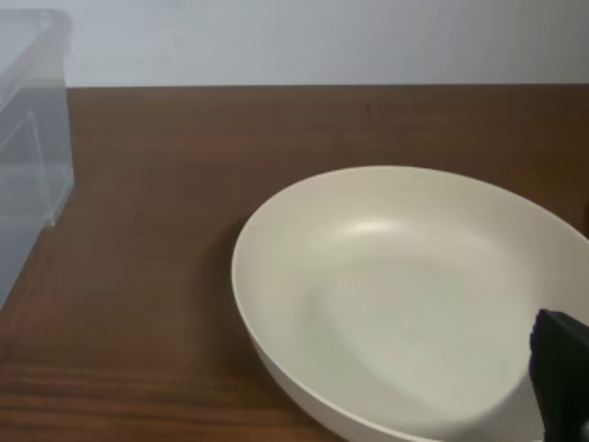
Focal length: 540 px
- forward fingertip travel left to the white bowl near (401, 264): 22 centimetres
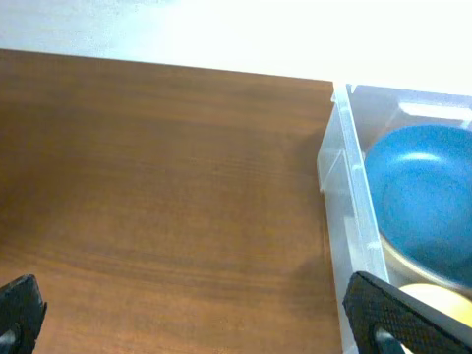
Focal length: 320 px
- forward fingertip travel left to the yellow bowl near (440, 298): 15 centimetres
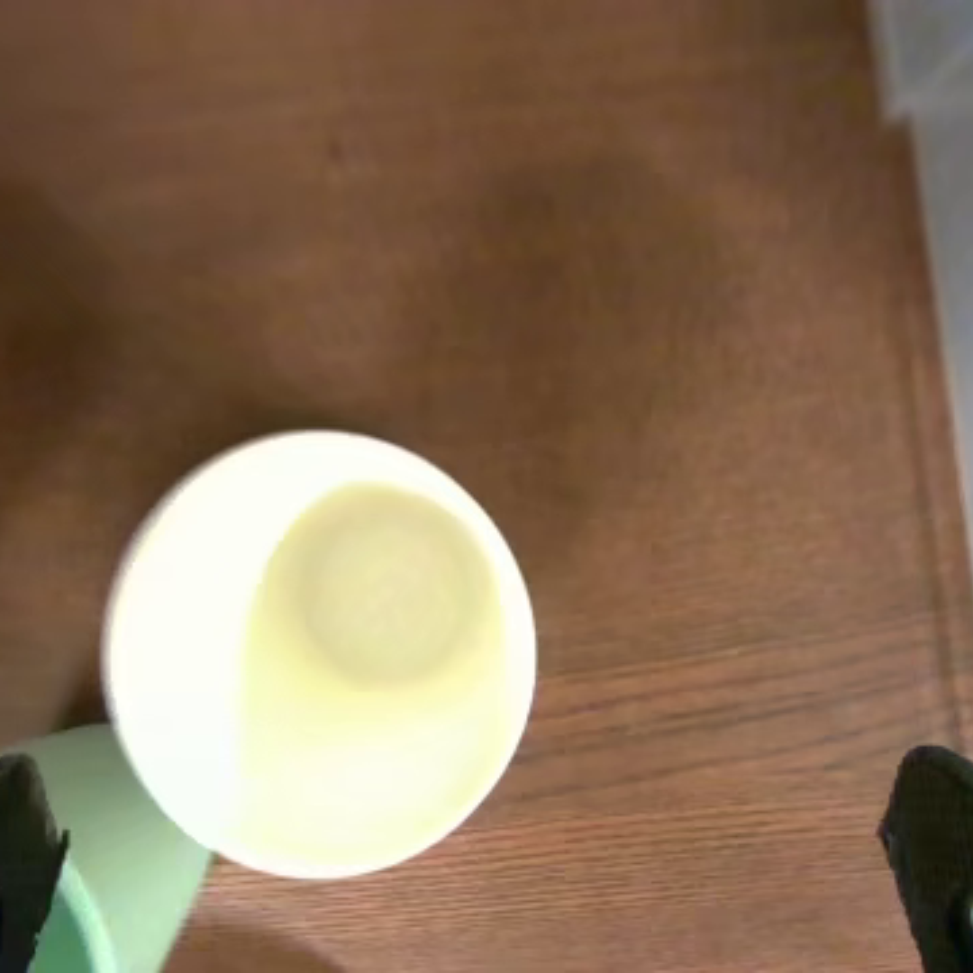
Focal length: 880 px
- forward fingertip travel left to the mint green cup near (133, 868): 6 centimetres
